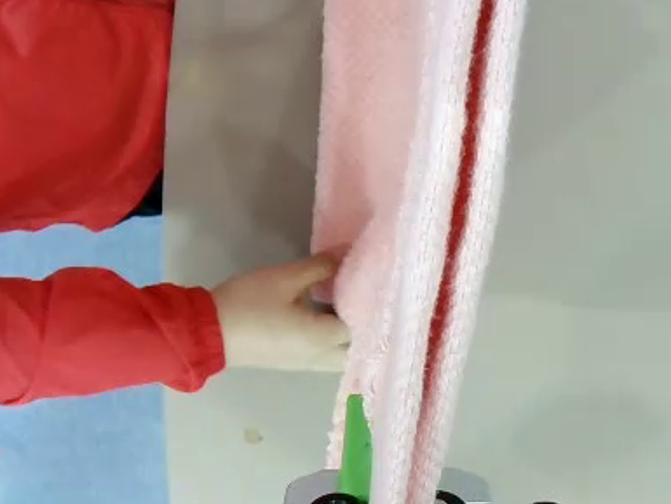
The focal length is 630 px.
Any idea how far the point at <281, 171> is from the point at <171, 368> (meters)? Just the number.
0.199

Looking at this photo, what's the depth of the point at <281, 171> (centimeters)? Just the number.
54.5

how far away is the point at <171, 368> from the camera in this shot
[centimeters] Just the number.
43.7

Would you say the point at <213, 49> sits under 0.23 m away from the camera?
No.

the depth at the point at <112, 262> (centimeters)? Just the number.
171.0

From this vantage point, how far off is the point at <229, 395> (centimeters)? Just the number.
59.7

